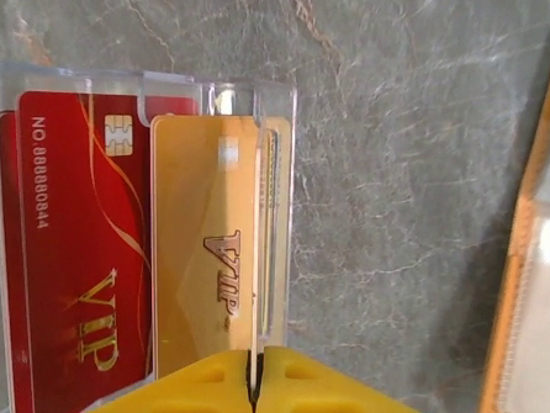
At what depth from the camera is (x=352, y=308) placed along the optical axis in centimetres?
17.4

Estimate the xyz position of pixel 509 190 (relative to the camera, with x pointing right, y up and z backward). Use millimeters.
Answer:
(74, 5, -157)

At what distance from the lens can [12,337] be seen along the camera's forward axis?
114 millimetres

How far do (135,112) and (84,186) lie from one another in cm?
2.4

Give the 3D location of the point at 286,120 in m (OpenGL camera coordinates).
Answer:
(0.004, 0.030, -0.167)

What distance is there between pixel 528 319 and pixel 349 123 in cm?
8.2

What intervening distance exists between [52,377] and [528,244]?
0.14 meters

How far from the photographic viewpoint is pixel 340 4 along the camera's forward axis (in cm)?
15.6

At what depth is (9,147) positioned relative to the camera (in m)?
0.11

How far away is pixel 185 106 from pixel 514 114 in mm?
101

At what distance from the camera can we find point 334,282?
6.86 inches

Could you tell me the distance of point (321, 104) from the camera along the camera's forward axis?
16.4 cm

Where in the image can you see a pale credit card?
(255, 255)

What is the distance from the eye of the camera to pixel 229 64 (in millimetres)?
168

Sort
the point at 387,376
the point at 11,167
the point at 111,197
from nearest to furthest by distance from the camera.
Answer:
the point at 11,167, the point at 111,197, the point at 387,376

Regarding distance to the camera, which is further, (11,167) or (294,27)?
(294,27)

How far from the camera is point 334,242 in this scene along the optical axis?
0.17 metres

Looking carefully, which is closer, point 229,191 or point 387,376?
point 229,191

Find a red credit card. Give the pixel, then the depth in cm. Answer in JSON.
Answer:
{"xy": [69, 255], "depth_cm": 12.2}
